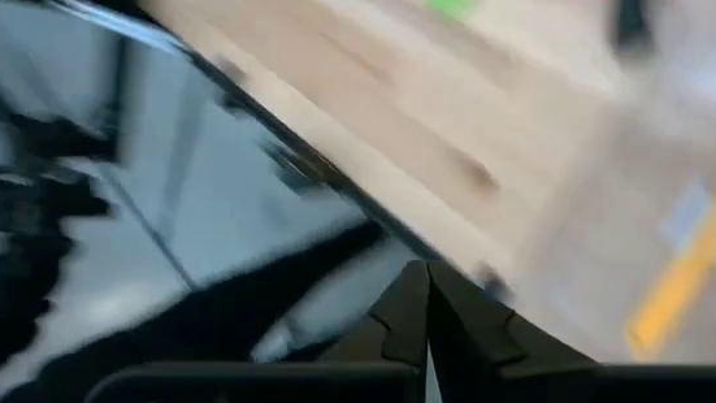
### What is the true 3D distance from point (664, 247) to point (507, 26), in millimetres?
203mm

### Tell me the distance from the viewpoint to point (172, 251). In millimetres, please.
2517mm

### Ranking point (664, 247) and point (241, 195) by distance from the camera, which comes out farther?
Point (241, 195)

